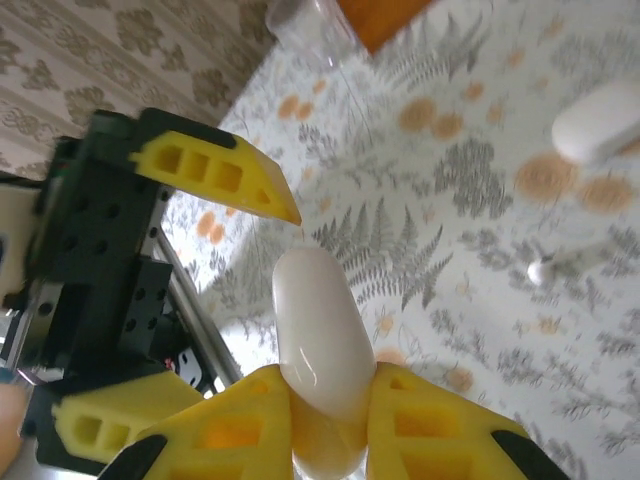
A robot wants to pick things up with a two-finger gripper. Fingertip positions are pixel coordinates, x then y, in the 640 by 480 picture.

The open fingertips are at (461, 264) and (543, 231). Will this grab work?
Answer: No

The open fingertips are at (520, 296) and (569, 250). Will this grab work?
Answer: Yes

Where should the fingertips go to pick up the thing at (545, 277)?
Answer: [[523, 247], [565, 303]]

